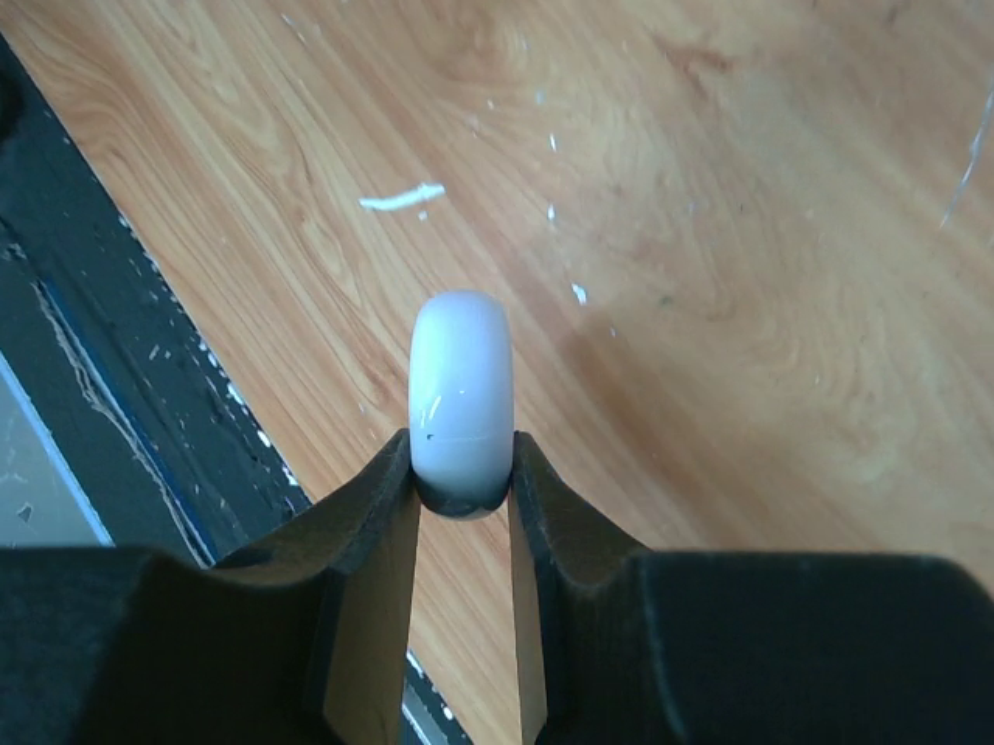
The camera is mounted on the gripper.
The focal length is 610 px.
Input: Please tell me how long the white case is. Measure in mm. Answer in JSON.
Output: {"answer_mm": 45}
Input: Is the white case more than 9 mm in width? Answer in JSON.
Output: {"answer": true}
Input: I need the actual distance from the table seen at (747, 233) to the white case seen at (460, 381), not the on-screen one. Measure in mm. Answer in JSON.
Output: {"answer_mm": 99}
Input: What's the range from the camera to the table? Measure in mm. Answer in JSON.
Output: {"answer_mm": 163}
